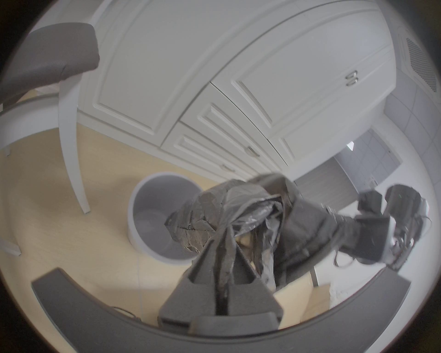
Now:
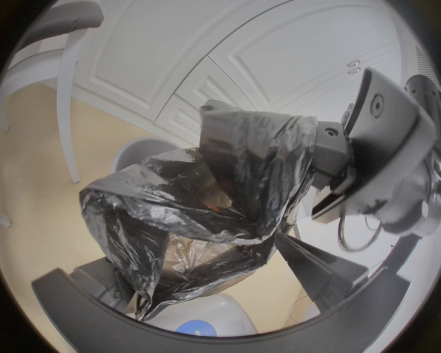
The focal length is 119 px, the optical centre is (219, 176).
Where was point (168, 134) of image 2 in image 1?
[173, 158]
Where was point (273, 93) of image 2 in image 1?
[275, 114]
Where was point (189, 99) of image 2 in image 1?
[193, 125]
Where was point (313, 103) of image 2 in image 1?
[314, 119]
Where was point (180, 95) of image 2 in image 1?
[185, 122]
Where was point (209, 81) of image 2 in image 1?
[213, 107]
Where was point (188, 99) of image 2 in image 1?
[193, 125]
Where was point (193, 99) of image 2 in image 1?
[198, 125]
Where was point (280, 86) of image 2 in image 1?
[282, 106]
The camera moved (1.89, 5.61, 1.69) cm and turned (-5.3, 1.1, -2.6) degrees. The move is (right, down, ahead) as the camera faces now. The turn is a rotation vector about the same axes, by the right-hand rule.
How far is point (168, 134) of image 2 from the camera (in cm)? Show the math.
In image 1: (173, 158)
Lens distortion: too large to triangulate
Depth by eye ~ 56.8 cm
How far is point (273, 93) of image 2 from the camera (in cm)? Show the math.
In image 1: (275, 114)
Lens distortion: too large to triangulate
Depth by eye ~ 43.0 cm
